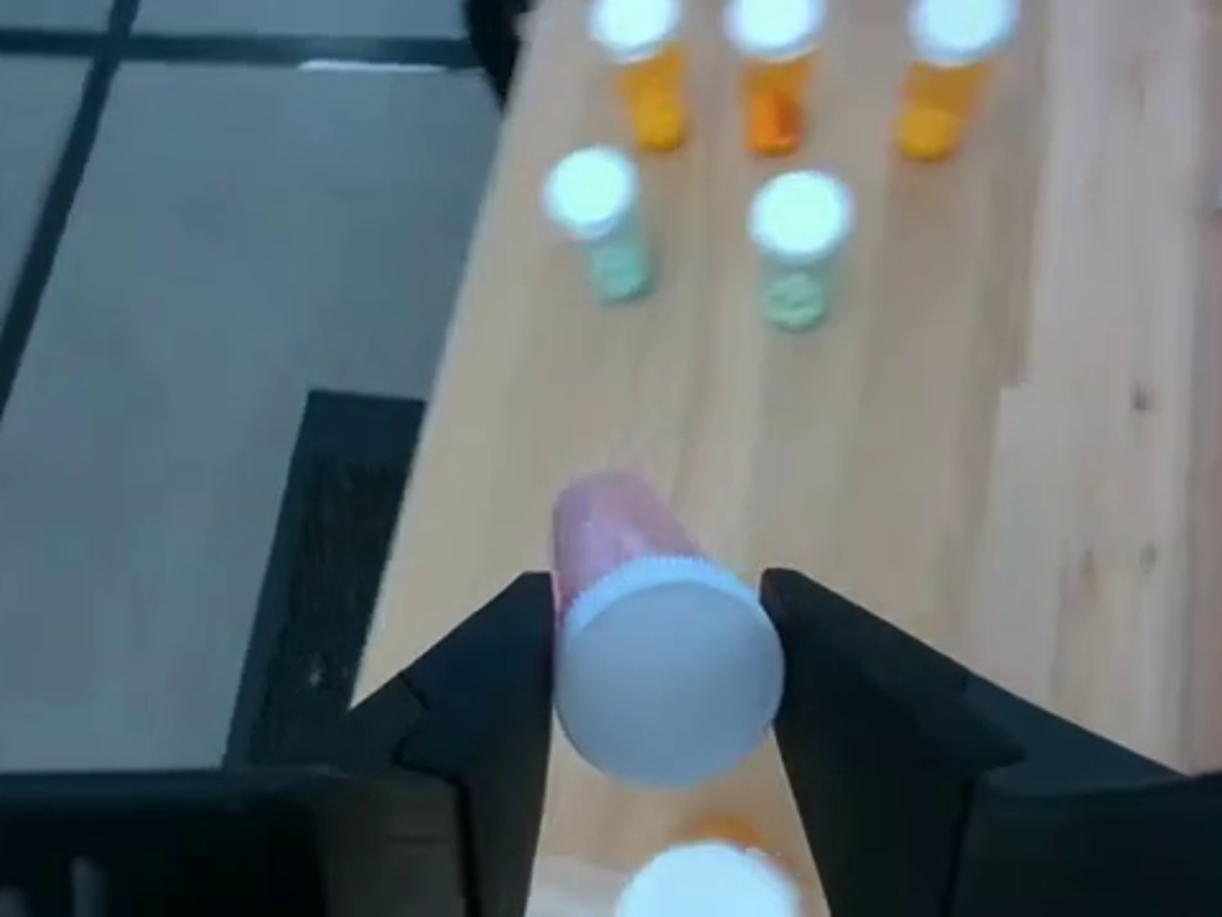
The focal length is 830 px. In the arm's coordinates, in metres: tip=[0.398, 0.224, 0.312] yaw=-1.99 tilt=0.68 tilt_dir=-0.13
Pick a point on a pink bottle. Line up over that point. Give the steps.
Pink bottle: at (650, 638)
Going straight down, the gripper lands at: (657, 610)
Offset right in the picture ≈ 0.002 m
Offset up in the picture ≈ -0.005 m
Picture right, in the arm's axes = (cos(yaw), sin(yaw)) = (cos(-1.99), sin(-1.99)) = (-0.407, -0.913)
Picture up, in the arm's axes = (-sin(yaw), cos(yaw)) = (0.913, -0.407)
Move = offset right × picture right + offset up × picture up = 0.002 × (-0.407, -0.913) + (-0.005) × (0.913, -0.407) = (-0.005, 0.000) m
Target = tip + move = (0.398, 0.224) + (-0.005, 0.000) = (0.393, 0.224) m
Length of the move = √((-0.005)² + 0.000²) = 0.005 m
Lined up already (within 0.02 m)? 0.005 < 0.02, so yes
